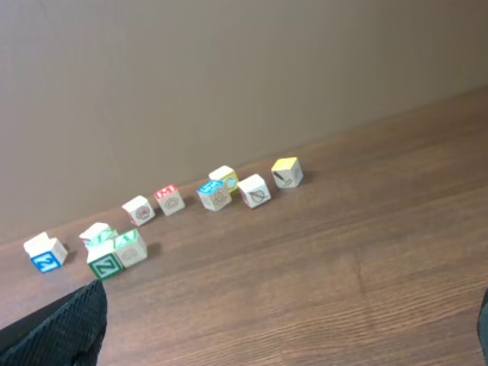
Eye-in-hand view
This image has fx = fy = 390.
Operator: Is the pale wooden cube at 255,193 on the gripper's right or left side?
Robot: For the pale wooden cube at 255,193, it's left.
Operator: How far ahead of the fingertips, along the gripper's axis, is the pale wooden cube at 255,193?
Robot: About 371 mm, forward only.
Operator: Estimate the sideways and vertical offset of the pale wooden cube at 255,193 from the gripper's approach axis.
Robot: Shift 51 mm to the left and 174 mm down.
